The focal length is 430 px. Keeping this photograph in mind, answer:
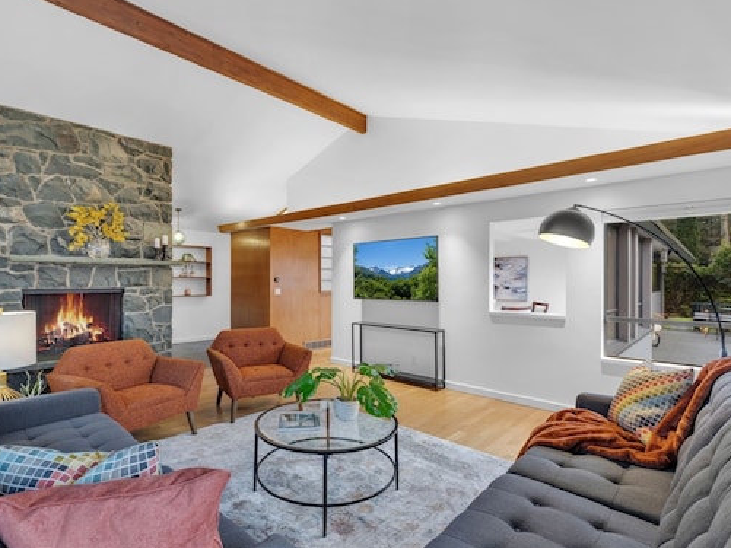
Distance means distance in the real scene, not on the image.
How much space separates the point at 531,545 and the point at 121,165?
16.2ft

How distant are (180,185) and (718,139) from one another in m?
5.92

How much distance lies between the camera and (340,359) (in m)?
6.32

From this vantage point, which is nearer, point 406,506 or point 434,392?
point 406,506

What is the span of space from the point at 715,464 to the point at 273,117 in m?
4.92

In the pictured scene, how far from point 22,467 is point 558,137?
4.09 meters

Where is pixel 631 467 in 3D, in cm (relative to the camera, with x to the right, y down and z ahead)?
(120, 88, 200)

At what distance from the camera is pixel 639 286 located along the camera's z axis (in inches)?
158

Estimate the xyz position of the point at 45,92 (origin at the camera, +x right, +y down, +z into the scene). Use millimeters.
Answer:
(-2867, -1625, 3713)

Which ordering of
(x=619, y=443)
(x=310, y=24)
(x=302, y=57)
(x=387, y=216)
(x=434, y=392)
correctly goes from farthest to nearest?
(x=387, y=216) > (x=434, y=392) > (x=302, y=57) > (x=310, y=24) > (x=619, y=443)

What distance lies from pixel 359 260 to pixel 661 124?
3.67 meters

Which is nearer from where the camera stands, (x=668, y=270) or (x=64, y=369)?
(x=64, y=369)

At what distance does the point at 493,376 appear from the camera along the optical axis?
462cm

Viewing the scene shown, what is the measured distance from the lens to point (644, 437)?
7.16ft

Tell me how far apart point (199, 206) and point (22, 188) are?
316 centimetres

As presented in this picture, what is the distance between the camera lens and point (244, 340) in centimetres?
424

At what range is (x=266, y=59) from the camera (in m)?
3.58

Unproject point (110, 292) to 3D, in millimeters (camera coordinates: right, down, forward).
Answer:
(-2755, 197, 4461)

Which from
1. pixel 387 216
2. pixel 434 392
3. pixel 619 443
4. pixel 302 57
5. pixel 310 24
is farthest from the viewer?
pixel 387 216

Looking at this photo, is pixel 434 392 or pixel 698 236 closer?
pixel 698 236

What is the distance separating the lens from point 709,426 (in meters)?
1.56

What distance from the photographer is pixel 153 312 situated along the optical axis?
4779 mm

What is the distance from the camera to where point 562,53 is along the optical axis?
2315mm
